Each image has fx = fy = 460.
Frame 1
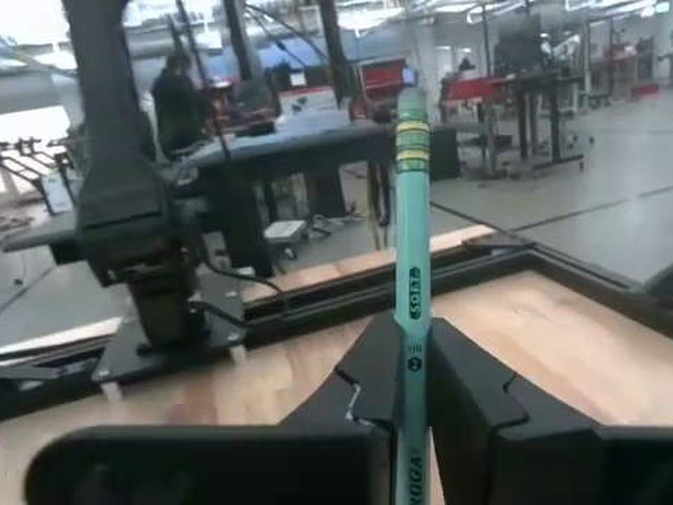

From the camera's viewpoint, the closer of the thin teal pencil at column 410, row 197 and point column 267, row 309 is the thin teal pencil at column 410, row 197.
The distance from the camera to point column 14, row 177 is 184 inches.
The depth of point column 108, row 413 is 15 inches.
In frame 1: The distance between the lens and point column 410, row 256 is 4 inches.
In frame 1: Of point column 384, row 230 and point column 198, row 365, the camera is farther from point column 384, row 230.
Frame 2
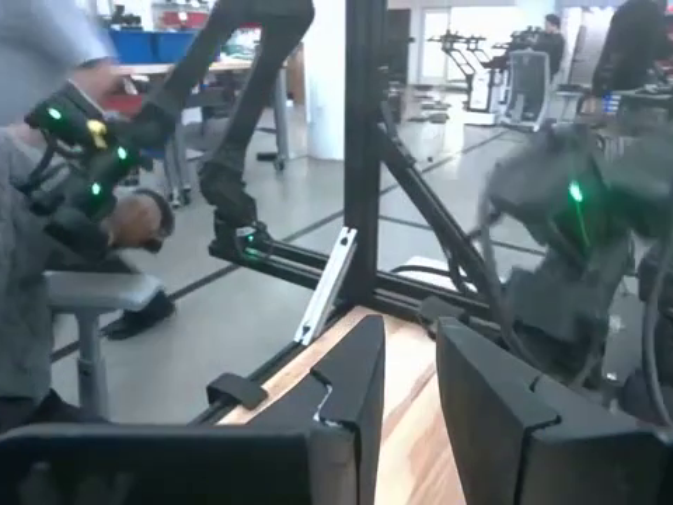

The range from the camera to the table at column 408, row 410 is 17 inches.
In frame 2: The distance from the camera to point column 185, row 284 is 92 inches.
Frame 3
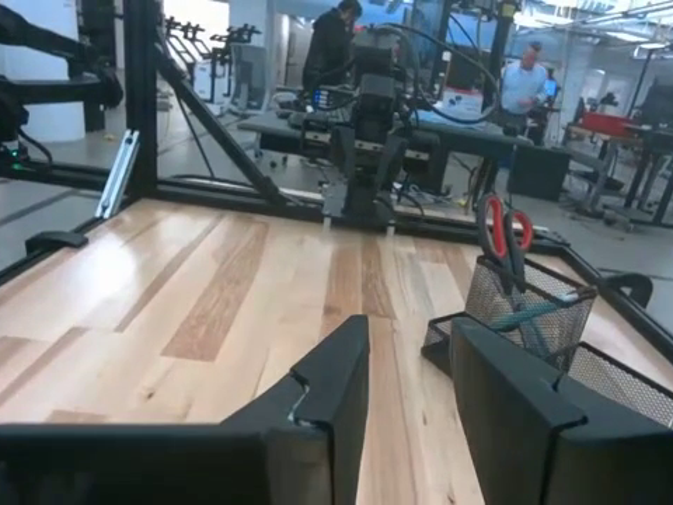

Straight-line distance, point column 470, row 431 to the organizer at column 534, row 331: 13 inches.
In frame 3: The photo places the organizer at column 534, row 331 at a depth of 15 inches.
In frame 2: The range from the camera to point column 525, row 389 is 3 inches.
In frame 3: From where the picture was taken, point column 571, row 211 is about 161 inches away.
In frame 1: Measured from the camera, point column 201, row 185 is 33 inches away.
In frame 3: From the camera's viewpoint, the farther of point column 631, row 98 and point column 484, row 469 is point column 631, row 98.
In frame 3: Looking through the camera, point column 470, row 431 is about 3 inches away.
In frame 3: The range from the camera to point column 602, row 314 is 23 inches.
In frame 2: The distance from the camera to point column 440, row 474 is 14 inches.
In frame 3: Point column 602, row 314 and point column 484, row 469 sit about 24 inches from each other.
